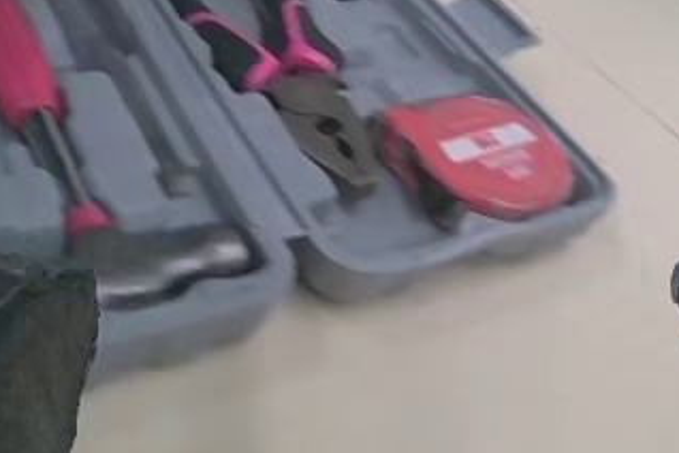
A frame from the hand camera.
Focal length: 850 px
> Can the hand, opened 37 mm, get around the tape measure at (x=472, y=152)?
No.
> How far into the scene is the tape measure at (x=472, y=152), counting from the camera? Roughly is fine.
Around 277 mm.
> Could you estimate how far the hammer is from the camera? Roughly is fine.
Around 214 mm.
